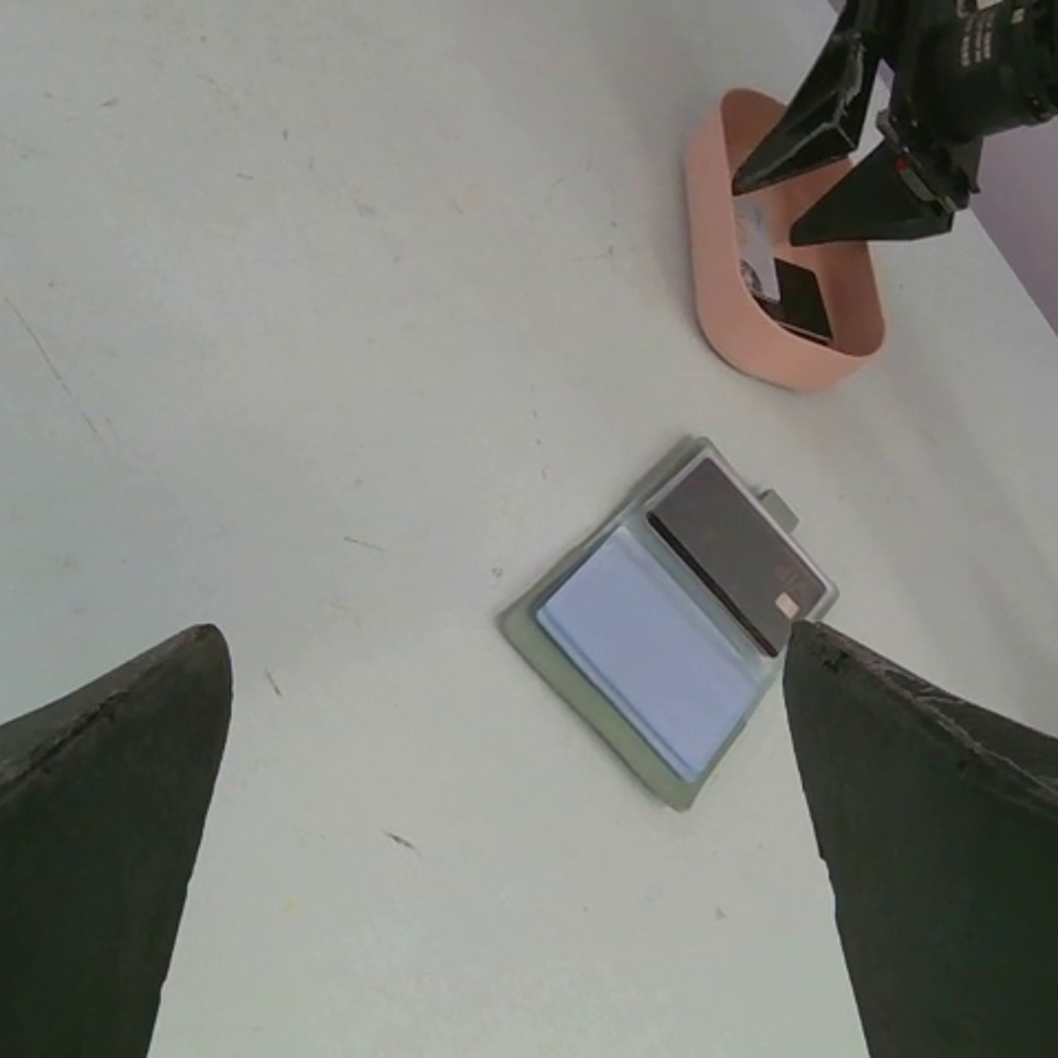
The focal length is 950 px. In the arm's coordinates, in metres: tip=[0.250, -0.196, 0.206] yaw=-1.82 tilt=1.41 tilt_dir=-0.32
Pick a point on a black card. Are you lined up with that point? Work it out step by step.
Black card: pixel (715, 527)
Where the gripper would land, going straight down: (256, 858)
Offset right in the picture ≈ 0.185 m
Offset up in the picture ≈ 0.157 m
Picture right, in the arm's axes = (cos(yaw), sin(yaw)) = (cos(-1.82), sin(-1.82)) = (-0.247, -0.969)
Picture up, in the arm's axes = (-sin(yaw), cos(yaw)) = (0.969, -0.247)
Move = offset right * picture right + offset up * picture up = 0.185 * (-0.247, -0.969) + 0.157 * (0.969, -0.247) = (0.106, -0.218) m
New position = tip + move = (0.250, -0.196) + (0.106, -0.218) = (0.356, -0.414) m
Distance to move = sqrt(0.106^2 + (-0.218)^2) = 0.242 m
Lined up (within 0.02 m)? 0.242 >= 0.02, so no
